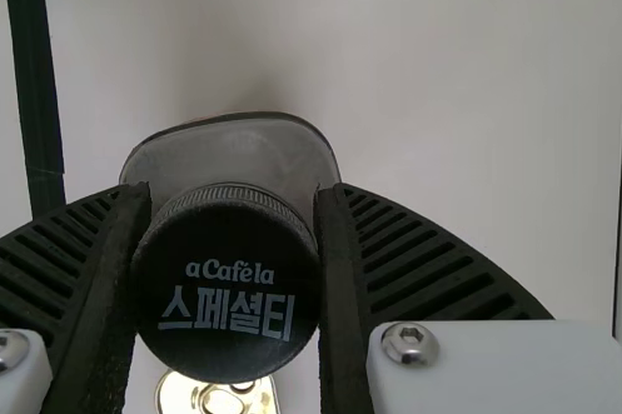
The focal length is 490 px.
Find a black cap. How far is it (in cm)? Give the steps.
Position in the image: (224, 265)
Endpoints: (226, 184), (226, 382)
Apparent size = 382 - 184 = 198 px
Real size ≈ 3.7 cm
Depth = focal length * real size / apparent size = 490 * 3.7 / 198 = 9.2 cm
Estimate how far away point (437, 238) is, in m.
0.09
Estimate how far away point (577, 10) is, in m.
0.25
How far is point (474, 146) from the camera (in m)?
0.26
